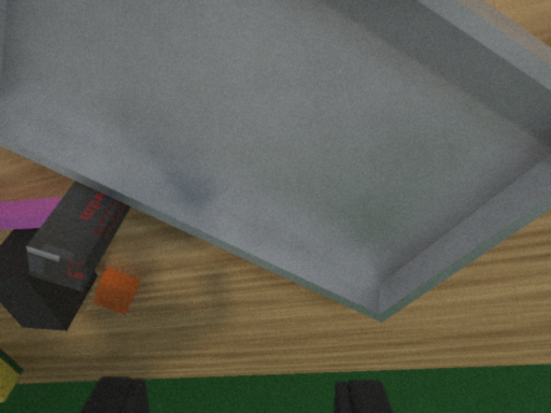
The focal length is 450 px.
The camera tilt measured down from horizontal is 46 deg.
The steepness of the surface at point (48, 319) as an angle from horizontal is 0 deg.
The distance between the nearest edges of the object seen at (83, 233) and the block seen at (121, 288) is 3.4 in.
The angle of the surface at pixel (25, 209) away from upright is 0 deg.
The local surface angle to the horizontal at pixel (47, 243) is 90 deg.
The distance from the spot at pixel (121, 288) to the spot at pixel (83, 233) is 4.8 in.
